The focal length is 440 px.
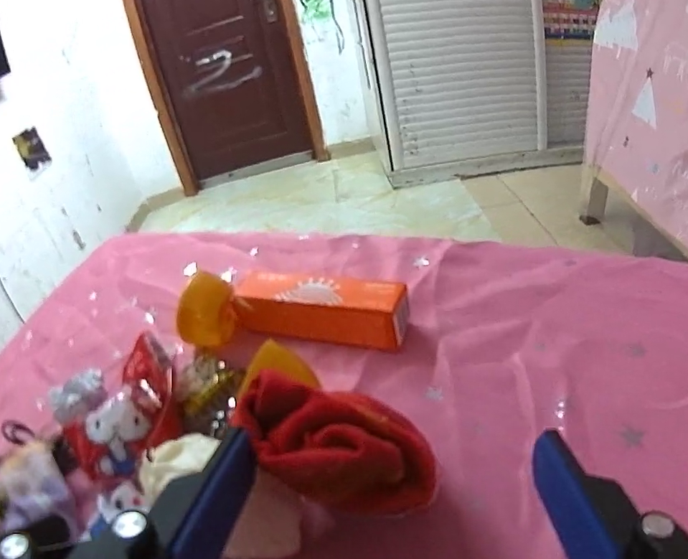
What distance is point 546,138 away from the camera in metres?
1.92

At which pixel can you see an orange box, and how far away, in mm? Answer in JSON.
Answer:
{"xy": [326, 310], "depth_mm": 212}

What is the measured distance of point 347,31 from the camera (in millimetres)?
2086

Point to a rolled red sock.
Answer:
(344, 450)

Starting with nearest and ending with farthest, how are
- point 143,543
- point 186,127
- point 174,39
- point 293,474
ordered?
point 143,543 → point 293,474 → point 174,39 → point 186,127

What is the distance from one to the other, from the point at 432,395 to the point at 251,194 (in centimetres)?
232.5

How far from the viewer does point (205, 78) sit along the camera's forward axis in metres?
2.27

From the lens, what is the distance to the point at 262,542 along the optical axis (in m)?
0.12

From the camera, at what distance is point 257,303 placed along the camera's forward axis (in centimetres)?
22.8

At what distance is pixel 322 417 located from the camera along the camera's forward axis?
4.80 inches

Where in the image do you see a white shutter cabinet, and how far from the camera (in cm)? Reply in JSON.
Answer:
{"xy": [451, 19], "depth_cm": 159.4}

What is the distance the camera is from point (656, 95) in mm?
961

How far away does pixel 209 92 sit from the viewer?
2.32 m

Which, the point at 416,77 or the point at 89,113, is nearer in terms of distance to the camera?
the point at 416,77

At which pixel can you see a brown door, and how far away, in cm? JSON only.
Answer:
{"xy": [214, 26], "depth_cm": 210.0}

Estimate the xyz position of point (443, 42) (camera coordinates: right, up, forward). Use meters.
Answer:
(0.387, 1.018, 1.655)

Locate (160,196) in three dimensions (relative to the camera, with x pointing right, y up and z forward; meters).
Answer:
(-1.167, 0.539, 2.608)

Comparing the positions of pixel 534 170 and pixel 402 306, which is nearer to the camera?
pixel 402 306

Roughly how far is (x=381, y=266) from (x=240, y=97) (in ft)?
7.95

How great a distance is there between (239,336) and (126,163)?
103.44 inches

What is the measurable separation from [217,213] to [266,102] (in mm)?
707
